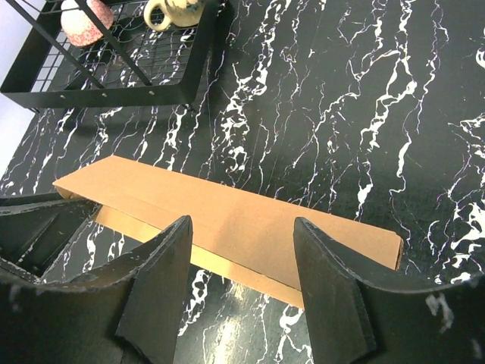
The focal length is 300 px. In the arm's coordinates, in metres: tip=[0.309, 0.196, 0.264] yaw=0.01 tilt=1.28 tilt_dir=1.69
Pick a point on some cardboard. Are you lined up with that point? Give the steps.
Cardboard: at (243, 229)
Spot straight below the gripper: (267, 241)
Error right in the image ~ -0.017 m
Error up in the image ~ 0.009 m
Image right, in the arm's axes = (cos(yaw), sin(yaw)) = (cos(0.01), sin(0.01)) = (1.000, 0.010)
Image up, in the arm's axes = (-sin(yaw), cos(yaw)) = (-0.010, 1.000)
Move = error right * image right + error up * image up = -0.017 * (1.000, 0.010) + 0.009 * (-0.010, 1.000) = (-0.017, 0.009) m
Target = tip + move = (0.309, 0.196) + (-0.017, 0.009) = (0.292, 0.205) m
Length of the move = sqrt((-0.017)**2 + 0.009**2) = 0.019 m
Lined up (within 0.02 m)? 0.019 < 0.02, so yes
